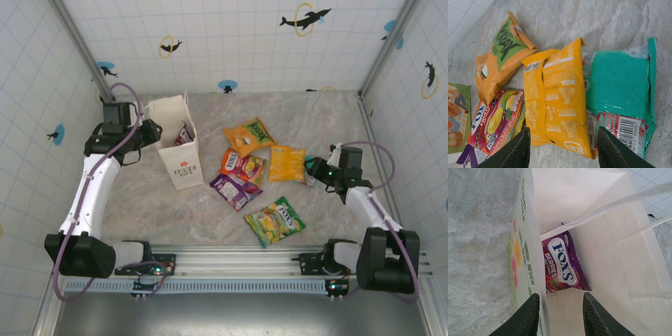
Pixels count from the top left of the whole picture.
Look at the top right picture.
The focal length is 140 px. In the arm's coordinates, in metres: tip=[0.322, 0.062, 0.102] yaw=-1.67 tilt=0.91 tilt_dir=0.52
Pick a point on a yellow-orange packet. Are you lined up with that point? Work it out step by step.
Yellow-orange packet: at (556, 101)
Where the gripper would land if lowered straight down: (600, 128)
Offset right in the picture ≈ -0.041 m
Offset up in the picture ≈ 0.030 m
Picture right, in the arm's axes = (cos(yaw), sin(yaw)) = (cos(-1.67), sin(-1.67)) = (-0.099, -0.995)
Picture up, in the arm's axes = (-sin(yaw), cos(yaw)) = (0.995, -0.099)
Move = offset right * picture right + offset up * picture up = -0.041 * (-0.099, -0.995) + 0.030 * (0.995, -0.099) = (0.034, 0.038) m
Goal = tip + move = (0.322, 0.062) + (0.034, 0.038) = (0.356, 0.100) m
Length of the move = sqrt(0.034^2 + 0.038^2) = 0.051 m
Lined up (within 0.02 m)? 0.051 >= 0.02, so no
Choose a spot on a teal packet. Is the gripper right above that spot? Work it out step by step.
Teal packet: at (616, 77)
Where the gripper would land if lowered straight down: (600, 128)
Offset right in the picture ≈ 0.023 m
Offset up in the picture ≈ 0.052 m
Picture right, in the arm's axes = (cos(yaw), sin(yaw)) = (cos(-1.67), sin(-1.67)) = (-0.099, -0.995)
Picture up, in the arm's axes = (-sin(yaw), cos(yaw)) = (0.995, -0.099)
Move = offset right * picture right + offset up * picture up = 0.023 * (-0.099, -0.995) + 0.052 * (0.995, -0.099) = (0.049, -0.028) m
Goal = tip + move = (0.322, 0.062) + (0.049, -0.028) = (0.371, 0.034) m
Length of the move = sqrt(0.049^2 + (-0.028)^2) = 0.056 m
Lined up (within 0.02 m)? 0.056 >= 0.02, so no
